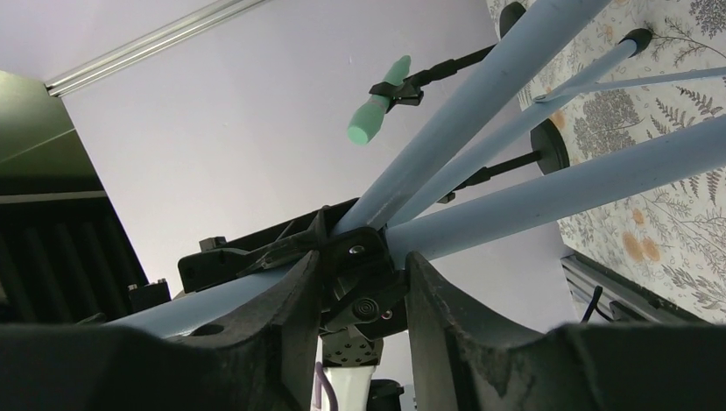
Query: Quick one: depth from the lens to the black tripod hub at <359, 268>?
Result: 5.6in.
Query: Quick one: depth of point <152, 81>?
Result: 33.3in.
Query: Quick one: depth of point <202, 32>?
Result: 32.2in.
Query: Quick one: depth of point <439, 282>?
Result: 4.1in.
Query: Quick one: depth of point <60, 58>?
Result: 31.0in.
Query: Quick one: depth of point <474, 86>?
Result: 4.2in.
